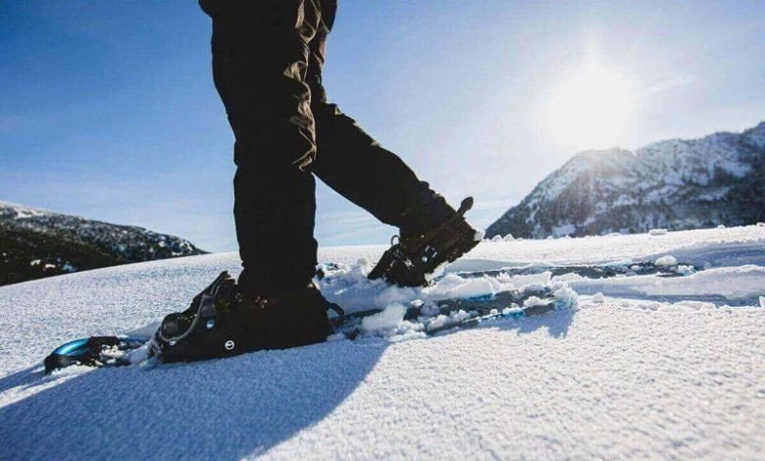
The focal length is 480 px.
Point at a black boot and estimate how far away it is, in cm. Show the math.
Location: (241, 323)
Endpoints: (155, 334), (339, 309)
Apparent span = √((339 - 155)² + (334 - 309)²) = 186 px
Actual span ≈ 30.0 cm
Distance = focal length × actual span / apparent span = 480 × 30.0 / 186 = 77.4 cm
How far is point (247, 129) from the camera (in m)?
0.826
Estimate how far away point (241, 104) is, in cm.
83.1
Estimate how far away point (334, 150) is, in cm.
113.8
